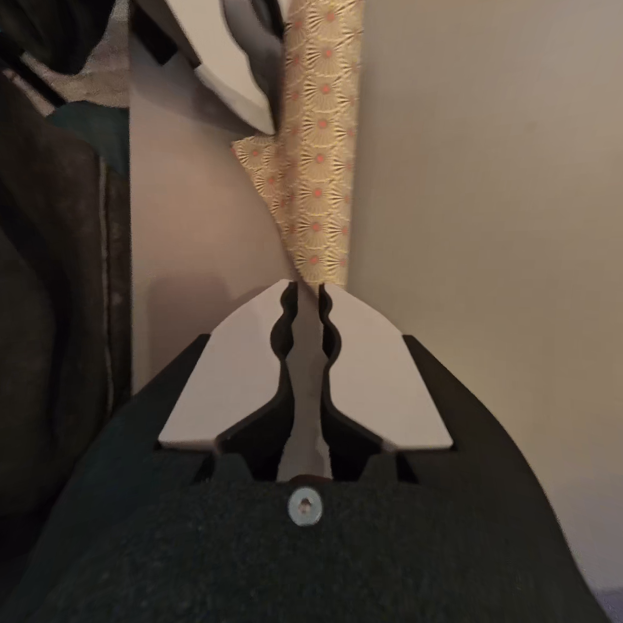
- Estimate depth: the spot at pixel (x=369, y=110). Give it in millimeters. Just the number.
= 199
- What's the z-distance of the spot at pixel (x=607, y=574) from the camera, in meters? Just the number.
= 0.153
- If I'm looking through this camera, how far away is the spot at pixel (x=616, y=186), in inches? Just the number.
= 7.3
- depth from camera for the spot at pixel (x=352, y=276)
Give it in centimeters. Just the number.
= 18.3
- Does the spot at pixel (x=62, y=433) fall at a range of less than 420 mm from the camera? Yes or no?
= Yes
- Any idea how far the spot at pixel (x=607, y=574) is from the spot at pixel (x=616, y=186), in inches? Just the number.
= 8.8
